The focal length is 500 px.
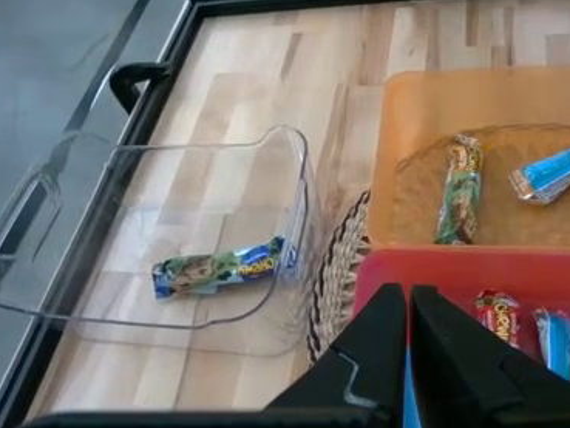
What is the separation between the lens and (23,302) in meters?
0.48

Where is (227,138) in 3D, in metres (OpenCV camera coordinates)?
(-0.061, -0.084, 0.576)

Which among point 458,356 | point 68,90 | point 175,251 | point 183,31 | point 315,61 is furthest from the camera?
point 68,90

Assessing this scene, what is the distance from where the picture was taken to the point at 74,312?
503mm

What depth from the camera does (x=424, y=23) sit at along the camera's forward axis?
0.59 meters

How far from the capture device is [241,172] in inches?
21.31

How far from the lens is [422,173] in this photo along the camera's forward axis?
1.522 feet

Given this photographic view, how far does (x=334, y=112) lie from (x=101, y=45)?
2166mm

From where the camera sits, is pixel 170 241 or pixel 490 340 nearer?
pixel 490 340

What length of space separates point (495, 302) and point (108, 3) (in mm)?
2700

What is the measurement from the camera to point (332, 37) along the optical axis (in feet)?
2.03

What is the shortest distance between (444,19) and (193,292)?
42.4 cm

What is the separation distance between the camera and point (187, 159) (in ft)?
1.89

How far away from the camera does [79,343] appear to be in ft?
1.58

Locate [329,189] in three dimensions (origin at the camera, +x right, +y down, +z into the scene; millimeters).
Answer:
(46, -24, 495)

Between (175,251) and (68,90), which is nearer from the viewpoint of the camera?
(175,251)

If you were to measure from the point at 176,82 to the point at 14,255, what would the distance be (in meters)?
0.29

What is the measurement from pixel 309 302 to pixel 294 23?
0.39 metres

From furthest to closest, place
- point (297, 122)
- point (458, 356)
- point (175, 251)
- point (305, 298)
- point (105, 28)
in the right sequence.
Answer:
point (105, 28) > point (297, 122) > point (175, 251) > point (305, 298) > point (458, 356)

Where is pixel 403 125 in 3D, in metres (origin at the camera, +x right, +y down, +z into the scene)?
(0.118, -0.087, 0.485)

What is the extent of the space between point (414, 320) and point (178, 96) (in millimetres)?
598

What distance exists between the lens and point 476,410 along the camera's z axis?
0.187 feet

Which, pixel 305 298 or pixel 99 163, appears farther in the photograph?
pixel 99 163
